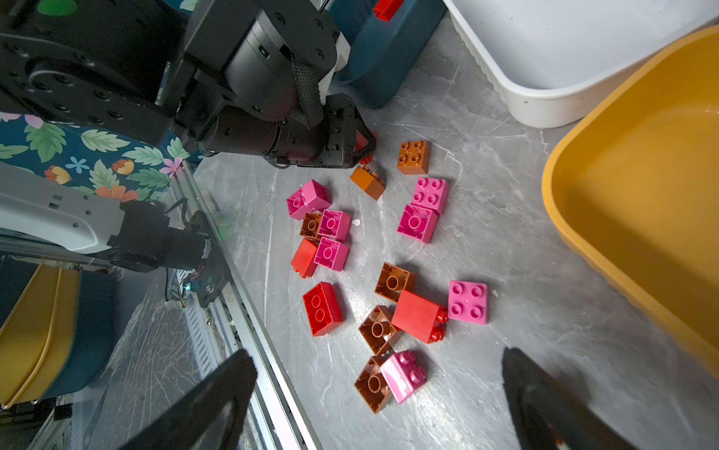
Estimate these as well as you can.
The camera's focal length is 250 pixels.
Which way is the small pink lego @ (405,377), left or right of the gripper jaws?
right
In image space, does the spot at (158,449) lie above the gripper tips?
no
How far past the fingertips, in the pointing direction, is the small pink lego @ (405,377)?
7.6 cm
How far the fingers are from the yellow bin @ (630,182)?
24.4 cm
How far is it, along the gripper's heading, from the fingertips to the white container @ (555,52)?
24.8 cm
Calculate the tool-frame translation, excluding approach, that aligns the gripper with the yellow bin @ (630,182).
right: 20.3 cm and up: 2.3 cm
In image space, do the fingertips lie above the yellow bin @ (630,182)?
no
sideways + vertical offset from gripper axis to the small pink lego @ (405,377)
right: 2.7 cm and down: 12.3 cm
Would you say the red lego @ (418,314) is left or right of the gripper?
right
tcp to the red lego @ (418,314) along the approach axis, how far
10.6 cm
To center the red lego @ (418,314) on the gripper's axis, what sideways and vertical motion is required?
right: 3.9 cm and down: 8.5 cm
